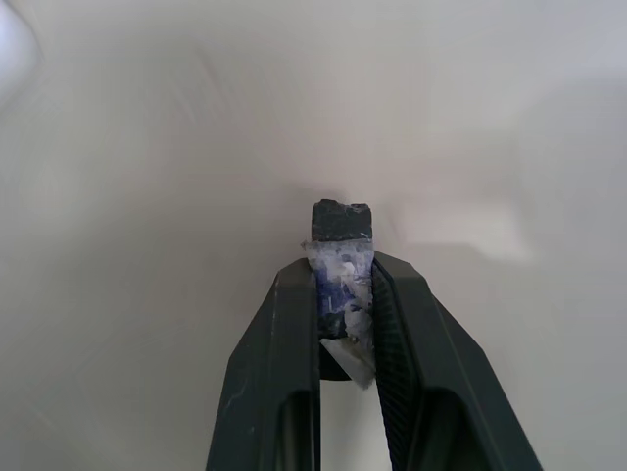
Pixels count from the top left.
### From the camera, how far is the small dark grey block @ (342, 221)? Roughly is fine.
4in

